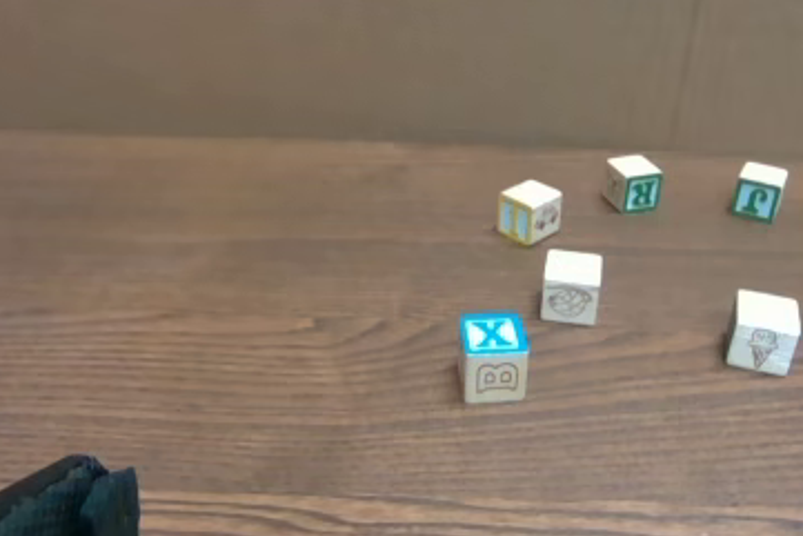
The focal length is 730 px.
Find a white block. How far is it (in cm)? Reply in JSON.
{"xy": [570, 268], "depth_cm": 39.8}
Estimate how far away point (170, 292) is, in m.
0.420
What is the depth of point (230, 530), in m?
0.282
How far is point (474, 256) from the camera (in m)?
0.462
